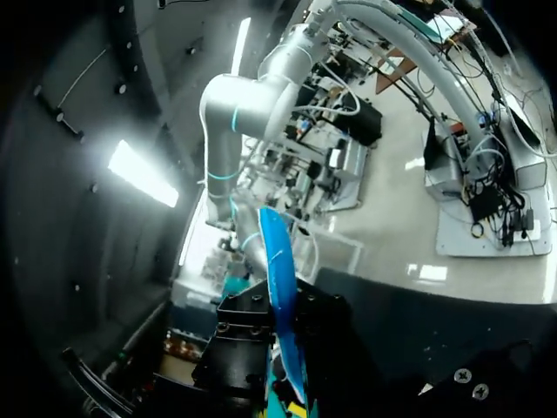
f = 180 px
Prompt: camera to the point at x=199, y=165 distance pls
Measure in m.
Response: 5.558 m

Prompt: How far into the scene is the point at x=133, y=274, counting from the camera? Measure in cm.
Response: 320.4 cm

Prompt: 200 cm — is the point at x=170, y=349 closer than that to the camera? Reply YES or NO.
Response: NO

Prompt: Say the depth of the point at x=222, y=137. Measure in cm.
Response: 35.3 cm

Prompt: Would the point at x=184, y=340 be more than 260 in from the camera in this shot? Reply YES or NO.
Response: NO

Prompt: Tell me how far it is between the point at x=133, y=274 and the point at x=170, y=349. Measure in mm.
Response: 2062 mm

